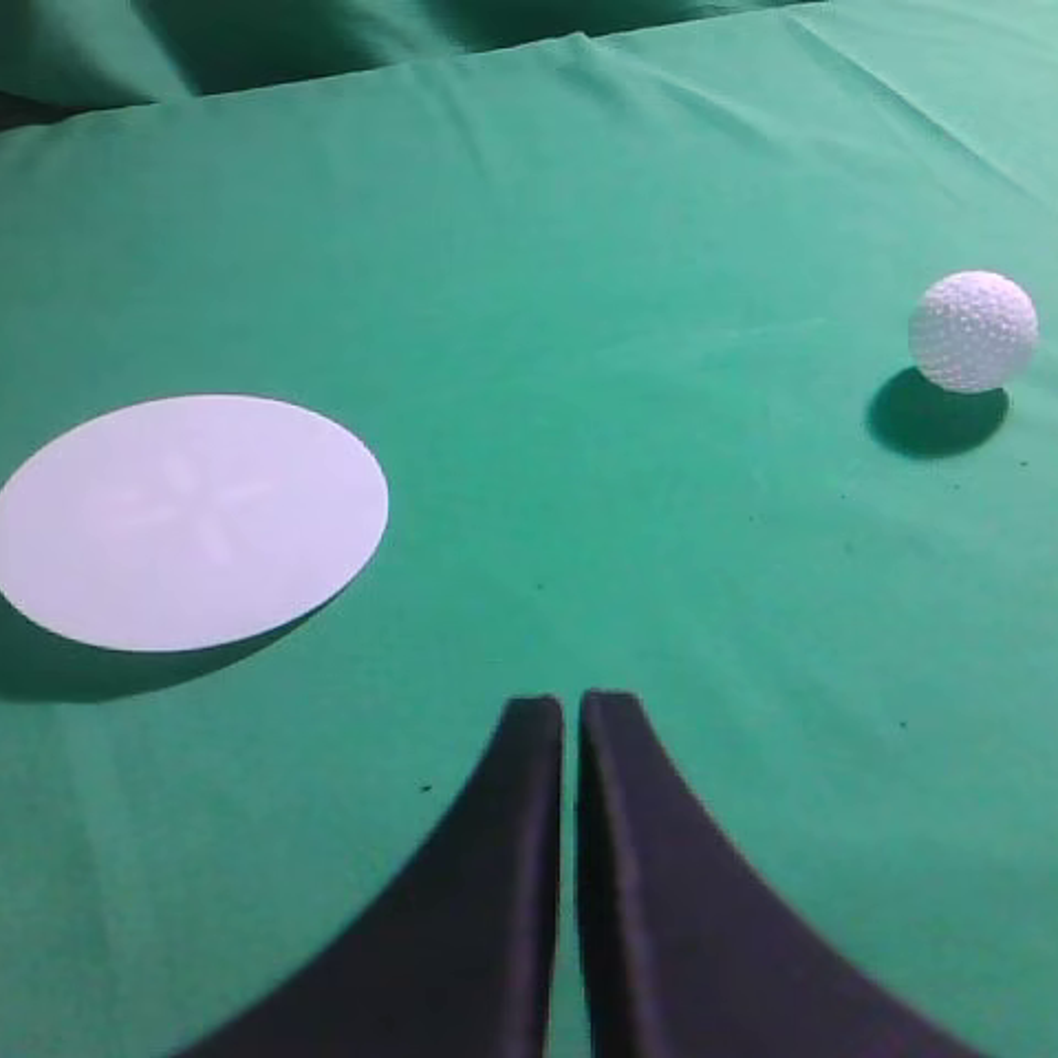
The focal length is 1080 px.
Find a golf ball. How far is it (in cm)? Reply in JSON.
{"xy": [975, 329], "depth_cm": 34.7}
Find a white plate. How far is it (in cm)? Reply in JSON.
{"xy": [186, 519], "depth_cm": 33.8}
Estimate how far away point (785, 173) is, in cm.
51.4
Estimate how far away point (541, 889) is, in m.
0.08
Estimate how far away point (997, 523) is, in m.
0.32
